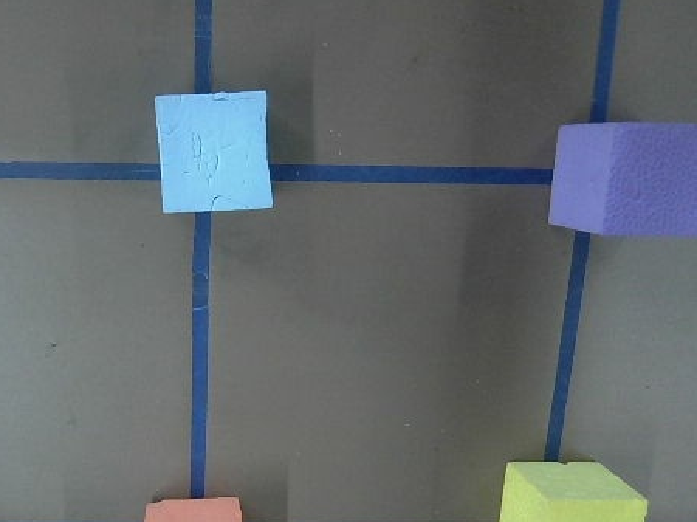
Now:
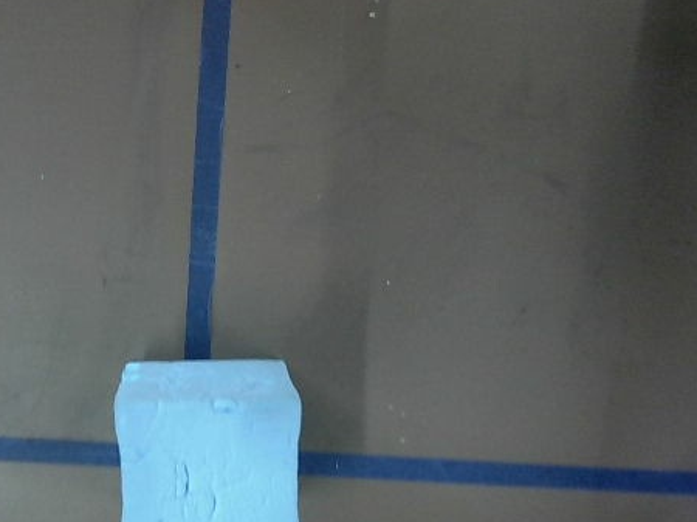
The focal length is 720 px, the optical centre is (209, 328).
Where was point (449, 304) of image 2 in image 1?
[365, 57]
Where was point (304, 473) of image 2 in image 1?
[276, 179]
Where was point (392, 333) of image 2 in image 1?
[329, 79]
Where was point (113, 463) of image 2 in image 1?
[151, 178]
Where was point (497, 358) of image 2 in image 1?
[399, 93]
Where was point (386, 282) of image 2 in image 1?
[323, 44]
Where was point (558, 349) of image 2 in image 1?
[438, 85]
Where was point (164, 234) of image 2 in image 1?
[178, 17]
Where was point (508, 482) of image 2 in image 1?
[411, 180]
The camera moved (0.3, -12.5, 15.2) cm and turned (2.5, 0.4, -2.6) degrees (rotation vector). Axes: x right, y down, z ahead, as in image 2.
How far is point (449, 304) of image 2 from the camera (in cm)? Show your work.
Match in image 1: (365, 57)
Lens distortion: small
With the camera's turn undone = (365, 57) rotated by (-2.5, -0.4, 2.6) degrees = (369, 100)
Shift in y = 100 - 304 = -204 px
Pixels from centre = 100 - 328 = -228 px
Depth = (focal length * move down - pixels from centre * move ahead) / shift = (720 * (-12.5) - (-228) * 15.2) / (-204) = (-9000 - (-3465.6)) / (-204) = -5534.4 / (-204) = 27.1 cm
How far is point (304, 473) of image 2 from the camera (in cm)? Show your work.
Match in image 1: (276, 179)
Lens distortion: small
With the camera's turn undone = (276, 179) rotated by (-2.5, -0.4, 2.6) degrees = (276, 215)
Shift in y = 215 - 473 = -258 px
Pixels from centre = 215 - 328 = -113 px
Depth = (focal length * move down - pixels from centre * move ahead) / shift = (720 * (-12.5) - (-113) * 15.2) / (-258) = (-9000 - (-1717.6)) / (-258) = -7282.4 / (-258) = 28.2 cm
